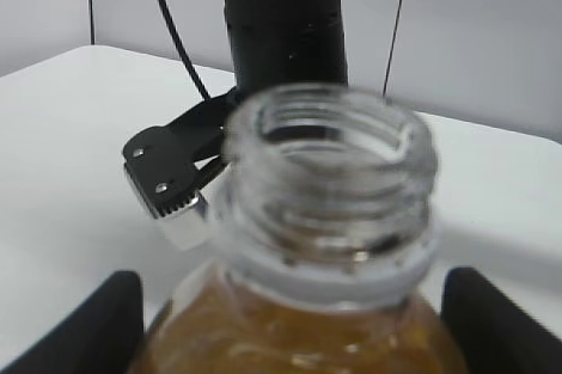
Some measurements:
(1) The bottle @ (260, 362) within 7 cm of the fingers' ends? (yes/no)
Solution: yes
